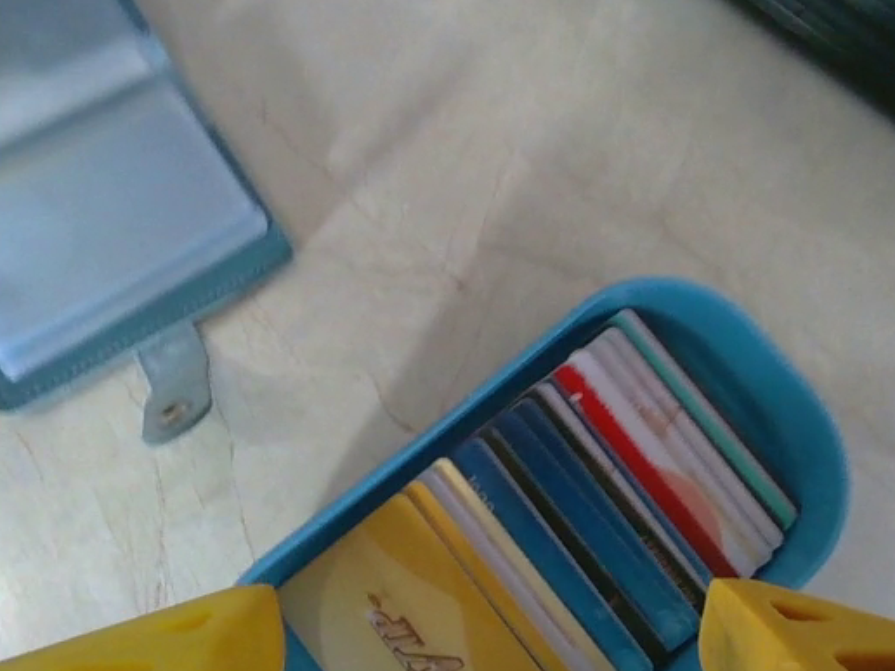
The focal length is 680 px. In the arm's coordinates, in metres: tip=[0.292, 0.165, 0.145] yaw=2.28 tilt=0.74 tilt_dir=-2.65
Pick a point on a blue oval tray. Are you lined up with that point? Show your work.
Blue oval tray: at (800, 451)
Where the gripper would land if it went straight down: (415, 582)
Gap right in the picture: about 0.118 m
Gap up in the picture: about 0.038 m
Picture right, in the arm's axes = (cos(yaw), sin(yaw)) = (cos(2.28), sin(2.28)) = (-0.651, 0.759)
Picture up, in the arm's axes = (-sin(yaw), cos(yaw)) = (-0.759, -0.651)
Move = gap right * picture right + gap up * picture up = 0.118 * (-0.651, 0.759) + 0.038 * (-0.759, -0.651) = (-0.106, 0.065) m
New position = tip + move = (0.292, 0.165) + (-0.106, 0.065) = (0.186, 0.230) m
Length of the move = sqrt((-0.106)^2 + 0.065^2) = 0.124 m
Lined up (within 0.02 m)? 0.124 >= 0.02, so no
